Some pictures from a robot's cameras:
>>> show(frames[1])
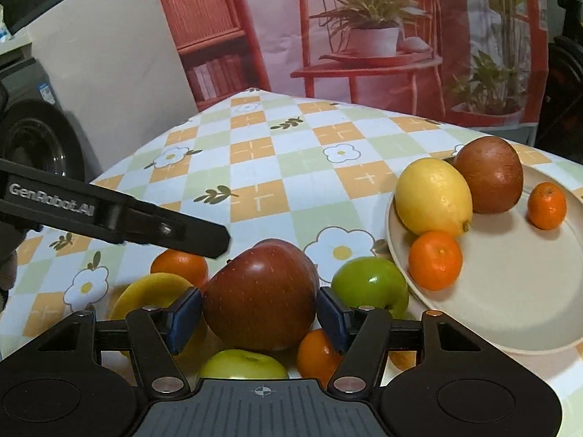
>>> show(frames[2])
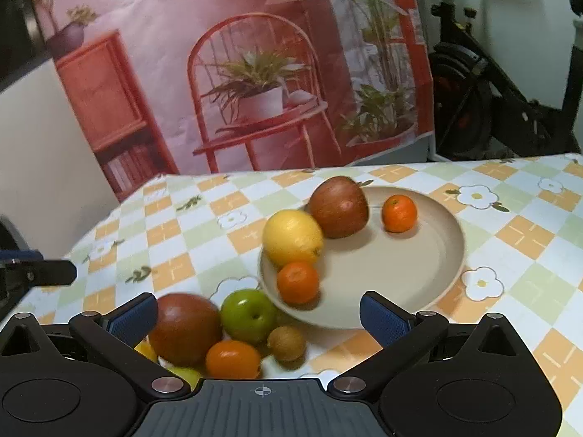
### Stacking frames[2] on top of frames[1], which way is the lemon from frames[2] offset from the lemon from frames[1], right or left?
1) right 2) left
2

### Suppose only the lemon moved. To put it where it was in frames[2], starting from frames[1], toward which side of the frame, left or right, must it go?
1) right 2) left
2

